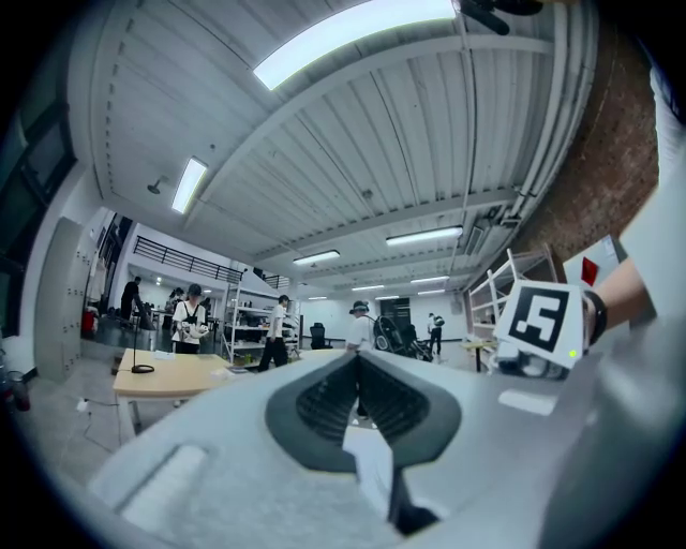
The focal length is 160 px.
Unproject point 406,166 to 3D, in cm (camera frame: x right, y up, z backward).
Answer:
(65.0, 115.1, -153.8)

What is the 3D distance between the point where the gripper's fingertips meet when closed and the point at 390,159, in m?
1.88

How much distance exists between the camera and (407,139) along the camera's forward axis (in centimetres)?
123.0

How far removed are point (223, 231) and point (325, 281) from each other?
2.85 m

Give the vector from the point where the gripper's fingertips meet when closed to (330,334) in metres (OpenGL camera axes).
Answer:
(-0.524, -1.862, -4.570)

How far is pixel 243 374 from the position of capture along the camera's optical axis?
98.0cm

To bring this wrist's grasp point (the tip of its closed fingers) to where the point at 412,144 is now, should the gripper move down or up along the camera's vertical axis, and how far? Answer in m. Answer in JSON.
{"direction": "up", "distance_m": 1.291}

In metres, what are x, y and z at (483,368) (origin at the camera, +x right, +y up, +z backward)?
(2.878, -2.063, -2.486)

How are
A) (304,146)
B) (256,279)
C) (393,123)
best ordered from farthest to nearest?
(256,279) → (304,146) → (393,123)

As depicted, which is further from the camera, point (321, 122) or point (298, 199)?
point (298, 199)

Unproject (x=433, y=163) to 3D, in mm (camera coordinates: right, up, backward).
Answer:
(936, 1175, -1445)

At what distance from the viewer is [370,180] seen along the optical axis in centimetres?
176.8

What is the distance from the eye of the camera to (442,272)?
4.09m

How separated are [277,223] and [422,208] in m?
2.33

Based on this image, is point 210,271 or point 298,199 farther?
point 210,271

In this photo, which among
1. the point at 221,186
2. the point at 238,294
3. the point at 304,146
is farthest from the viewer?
the point at 238,294

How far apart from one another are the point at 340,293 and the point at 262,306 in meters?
2.24

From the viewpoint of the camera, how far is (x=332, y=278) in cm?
442.3

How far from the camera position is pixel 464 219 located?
231.7 cm

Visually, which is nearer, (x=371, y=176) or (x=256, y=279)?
(x=371, y=176)

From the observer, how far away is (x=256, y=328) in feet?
10.35

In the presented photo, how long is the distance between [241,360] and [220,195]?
304.6cm

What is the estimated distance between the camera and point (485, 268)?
3.54 meters

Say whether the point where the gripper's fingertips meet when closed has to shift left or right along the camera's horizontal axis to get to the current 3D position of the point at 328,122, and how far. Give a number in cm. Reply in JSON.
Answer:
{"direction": "left", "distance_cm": 17.5}

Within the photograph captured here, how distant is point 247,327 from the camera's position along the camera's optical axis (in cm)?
293.9

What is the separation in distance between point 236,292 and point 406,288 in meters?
4.34

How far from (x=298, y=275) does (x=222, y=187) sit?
3022 millimetres
